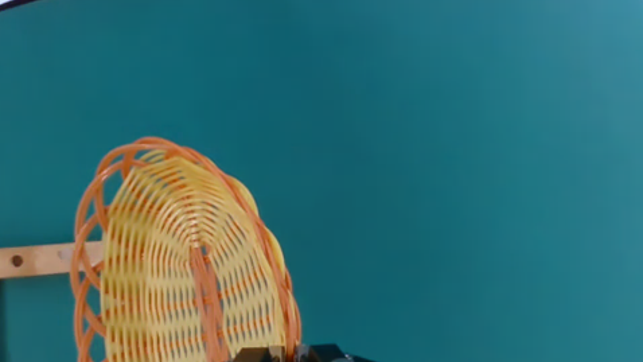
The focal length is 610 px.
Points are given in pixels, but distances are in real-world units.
- how far away is point (534, 124) from point (164, 30)
- around 0.355 metres
- how far away is point (62, 94) from point (591, 183)
- around 0.489 metres
- how far away is point (575, 300) from point (553, 322)
- around 0.031 metres
